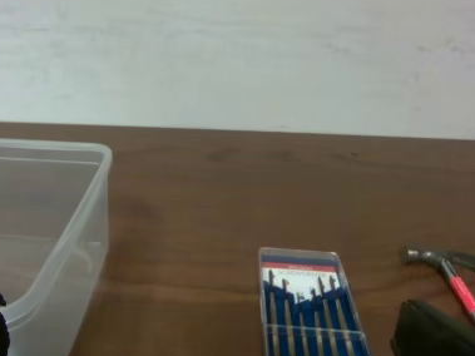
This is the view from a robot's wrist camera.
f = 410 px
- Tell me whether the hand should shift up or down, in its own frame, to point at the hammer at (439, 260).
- down
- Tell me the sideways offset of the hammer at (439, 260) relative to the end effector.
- right by 21.4 cm
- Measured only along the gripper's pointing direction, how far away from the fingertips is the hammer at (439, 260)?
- 22.9 cm
